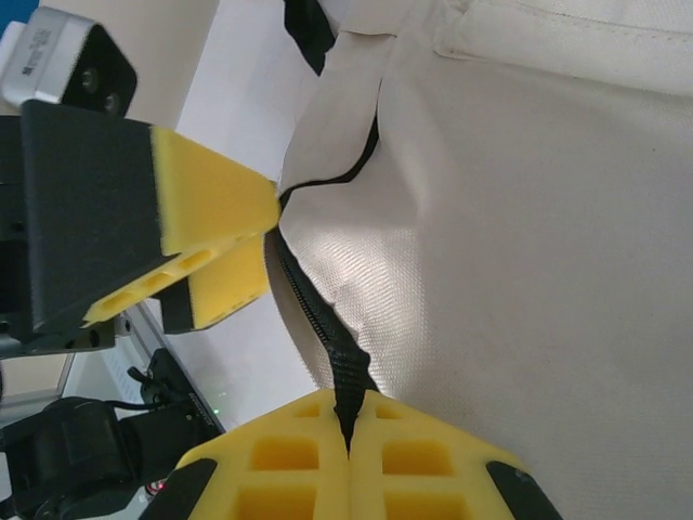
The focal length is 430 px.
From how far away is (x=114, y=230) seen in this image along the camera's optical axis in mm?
104

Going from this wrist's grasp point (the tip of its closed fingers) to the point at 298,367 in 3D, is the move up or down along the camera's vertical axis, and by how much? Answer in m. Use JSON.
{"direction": "down", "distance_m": 0.052}

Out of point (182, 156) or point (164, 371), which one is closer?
point (182, 156)

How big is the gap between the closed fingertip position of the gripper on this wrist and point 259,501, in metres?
0.037

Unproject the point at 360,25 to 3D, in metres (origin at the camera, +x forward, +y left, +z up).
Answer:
(0.250, -0.009, 0.139)

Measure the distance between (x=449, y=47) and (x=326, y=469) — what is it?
0.231 meters

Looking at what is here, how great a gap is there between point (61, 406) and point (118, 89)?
11.01 inches

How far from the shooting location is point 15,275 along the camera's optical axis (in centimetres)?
11.2

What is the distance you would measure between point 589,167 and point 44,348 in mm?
212

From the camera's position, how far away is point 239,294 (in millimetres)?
215

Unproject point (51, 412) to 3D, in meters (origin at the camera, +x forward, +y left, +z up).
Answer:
(0.333, 0.232, -0.120)

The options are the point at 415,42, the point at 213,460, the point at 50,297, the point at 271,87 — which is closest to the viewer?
the point at 213,460

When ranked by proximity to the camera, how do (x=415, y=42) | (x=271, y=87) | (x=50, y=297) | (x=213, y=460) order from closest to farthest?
1. (x=213, y=460)
2. (x=50, y=297)
3. (x=415, y=42)
4. (x=271, y=87)

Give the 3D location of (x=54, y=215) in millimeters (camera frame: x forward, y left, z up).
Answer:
(102, 70, 11)

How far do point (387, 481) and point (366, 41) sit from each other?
0.809 feet

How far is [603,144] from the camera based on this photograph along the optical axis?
0.185 metres

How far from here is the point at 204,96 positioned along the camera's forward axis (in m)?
0.451

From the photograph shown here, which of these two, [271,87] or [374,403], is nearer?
[374,403]

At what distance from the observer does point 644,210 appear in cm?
17.4

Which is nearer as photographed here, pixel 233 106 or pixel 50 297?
pixel 50 297

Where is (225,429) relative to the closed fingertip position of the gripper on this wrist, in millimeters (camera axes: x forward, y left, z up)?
(302, 112, -125)

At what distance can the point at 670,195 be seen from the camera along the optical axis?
0.170 metres

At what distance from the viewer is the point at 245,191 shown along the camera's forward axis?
0.410ft

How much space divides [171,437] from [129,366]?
0.592 ft

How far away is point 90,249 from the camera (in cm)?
10.2

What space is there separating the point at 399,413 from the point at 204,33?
1.637 feet

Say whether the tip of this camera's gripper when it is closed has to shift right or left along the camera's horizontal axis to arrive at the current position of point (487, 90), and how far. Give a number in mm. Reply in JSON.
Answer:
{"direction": "right", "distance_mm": 71}
